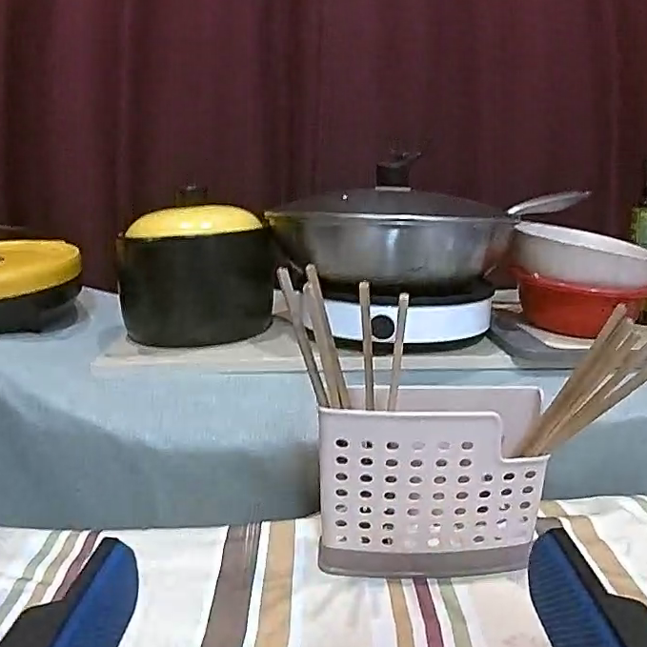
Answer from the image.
A tool is carried from the white burner straight over to the yellow lid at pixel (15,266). Does it head right or left in the picture?
Left.
To avoid crossing, the arm entering from the image's right edge should take which object, the yellow lid or the white burner?
The white burner.
